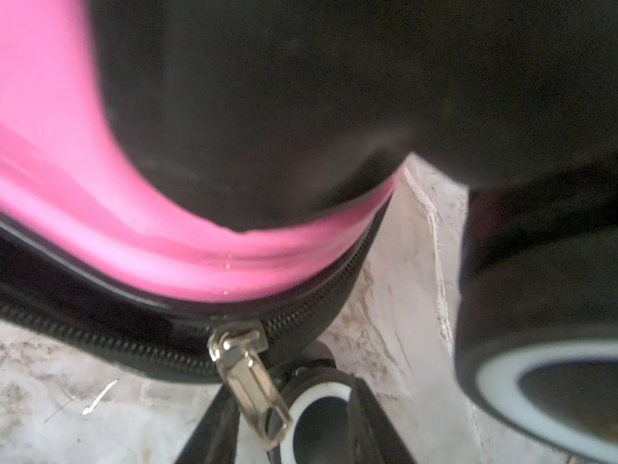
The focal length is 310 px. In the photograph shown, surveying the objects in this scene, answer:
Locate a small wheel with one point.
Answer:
[318, 433]

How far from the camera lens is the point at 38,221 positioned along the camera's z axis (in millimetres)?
68

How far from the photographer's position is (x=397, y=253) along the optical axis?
0.271 m

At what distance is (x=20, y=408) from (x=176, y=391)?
69 mm

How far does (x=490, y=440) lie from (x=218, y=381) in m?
0.226

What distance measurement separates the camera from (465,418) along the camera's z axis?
238 mm

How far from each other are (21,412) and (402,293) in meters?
0.241

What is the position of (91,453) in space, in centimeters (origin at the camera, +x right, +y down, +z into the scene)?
(-10.4, 9.8, 14.8)

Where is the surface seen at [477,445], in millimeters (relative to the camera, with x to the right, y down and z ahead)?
(117, 139, 233)

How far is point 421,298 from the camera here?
0.864 ft

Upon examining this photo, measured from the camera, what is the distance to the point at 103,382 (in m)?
0.160

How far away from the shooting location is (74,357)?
0.158 metres

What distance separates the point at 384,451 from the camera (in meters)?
0.070

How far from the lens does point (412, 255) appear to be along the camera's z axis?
0.912 feet
